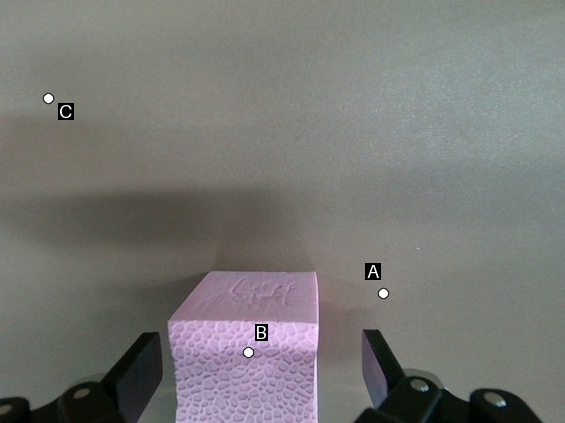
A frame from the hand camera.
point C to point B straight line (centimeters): 17.1
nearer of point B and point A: point B
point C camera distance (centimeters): 18.4
